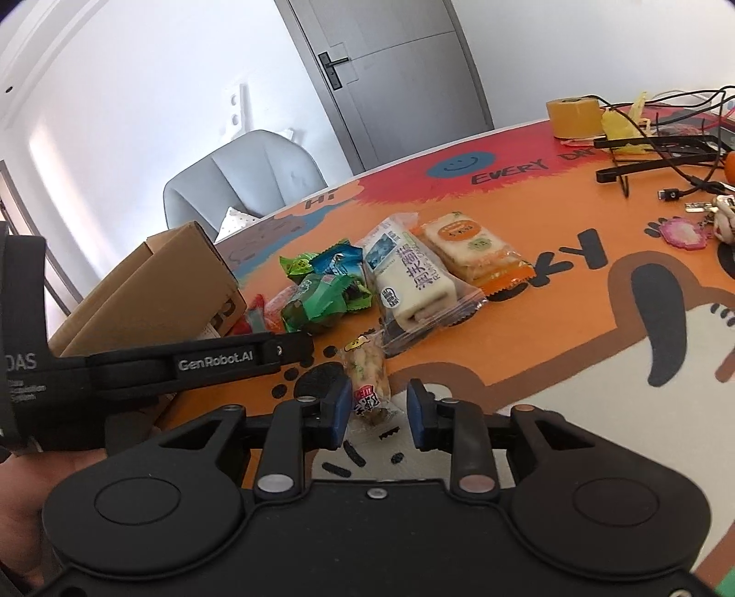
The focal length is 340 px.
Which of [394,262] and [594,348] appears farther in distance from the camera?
[394,262]

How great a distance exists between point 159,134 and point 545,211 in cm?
222.9

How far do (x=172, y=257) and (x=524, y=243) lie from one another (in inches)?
10.80

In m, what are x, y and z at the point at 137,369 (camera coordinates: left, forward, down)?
(0.098, 0.114, 0.027)

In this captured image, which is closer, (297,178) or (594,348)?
(594,348)

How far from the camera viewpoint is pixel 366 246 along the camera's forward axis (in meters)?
0.269

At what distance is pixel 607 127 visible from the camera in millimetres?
302

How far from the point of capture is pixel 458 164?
1.397 feet

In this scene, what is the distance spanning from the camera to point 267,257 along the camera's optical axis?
41.1 cm

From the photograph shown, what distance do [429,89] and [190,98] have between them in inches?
54.52

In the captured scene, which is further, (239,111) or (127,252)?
(127,252)

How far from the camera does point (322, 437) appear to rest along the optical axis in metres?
0.092

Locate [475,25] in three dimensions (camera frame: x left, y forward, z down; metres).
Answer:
(-0.484, 1.229, -1.373)

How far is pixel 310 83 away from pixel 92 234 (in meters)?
1.994

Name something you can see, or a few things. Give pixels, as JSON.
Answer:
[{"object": "small nut bar", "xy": [368, 381]}]

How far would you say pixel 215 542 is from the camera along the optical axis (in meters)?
0.039

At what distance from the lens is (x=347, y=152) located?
6.016ft

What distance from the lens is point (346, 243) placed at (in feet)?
0.878
